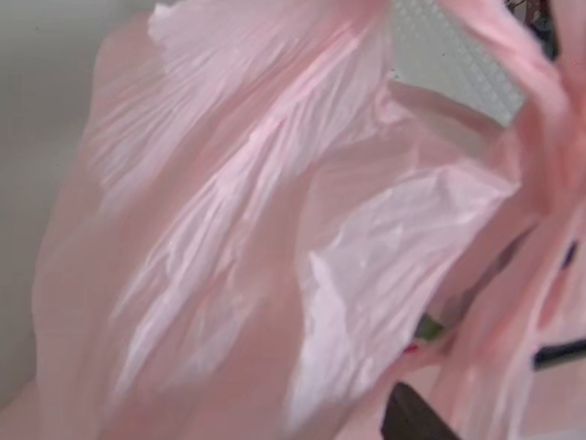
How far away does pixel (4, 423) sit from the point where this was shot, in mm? 291 millimetres.
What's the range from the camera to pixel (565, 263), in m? 0.114 metres.
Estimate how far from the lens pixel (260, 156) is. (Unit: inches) 4.6 inches.
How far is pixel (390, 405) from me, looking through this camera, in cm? 10.6 centimetres.
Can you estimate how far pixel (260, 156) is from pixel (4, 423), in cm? 27.0 centimetres.
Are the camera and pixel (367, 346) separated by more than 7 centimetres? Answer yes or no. Yes.
